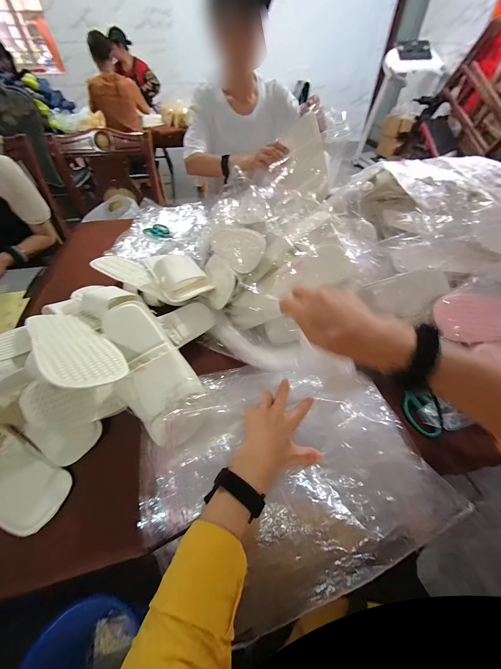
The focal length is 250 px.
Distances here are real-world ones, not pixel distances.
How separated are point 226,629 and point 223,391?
0.924 feet

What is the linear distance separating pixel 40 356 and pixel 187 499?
0.941ft

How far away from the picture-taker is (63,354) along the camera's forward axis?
1.233ft

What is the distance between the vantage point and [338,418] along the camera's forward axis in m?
0.434

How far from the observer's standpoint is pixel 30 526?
339 mm

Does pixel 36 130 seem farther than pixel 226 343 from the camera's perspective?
Yes

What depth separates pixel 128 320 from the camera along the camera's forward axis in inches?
19.22

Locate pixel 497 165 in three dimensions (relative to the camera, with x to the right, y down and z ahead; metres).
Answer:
(0.596, -0.406, 0.615)

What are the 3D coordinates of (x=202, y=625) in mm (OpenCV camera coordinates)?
(-44, 267, 234)

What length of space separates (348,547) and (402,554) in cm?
6.4

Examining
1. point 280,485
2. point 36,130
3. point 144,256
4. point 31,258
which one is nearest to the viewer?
point 280,485

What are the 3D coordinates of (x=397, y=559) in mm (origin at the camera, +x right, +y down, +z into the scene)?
(184, 280, 318)

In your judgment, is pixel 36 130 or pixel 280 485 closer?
pixel 280 485

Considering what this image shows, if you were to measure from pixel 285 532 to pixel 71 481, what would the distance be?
1.065 feet

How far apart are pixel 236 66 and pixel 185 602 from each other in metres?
1.322

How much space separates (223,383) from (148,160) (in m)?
1.288

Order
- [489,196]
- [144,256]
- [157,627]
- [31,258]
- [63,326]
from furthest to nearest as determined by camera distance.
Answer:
[31,258] > [144,256] > [489,196] > [63,326] > [157,627]

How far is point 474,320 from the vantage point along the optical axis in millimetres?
475

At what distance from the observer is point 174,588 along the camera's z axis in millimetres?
250

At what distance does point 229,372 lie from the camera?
1.672 feet

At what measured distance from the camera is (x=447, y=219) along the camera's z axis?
61.6cm

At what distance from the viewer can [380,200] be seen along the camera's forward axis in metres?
0.726
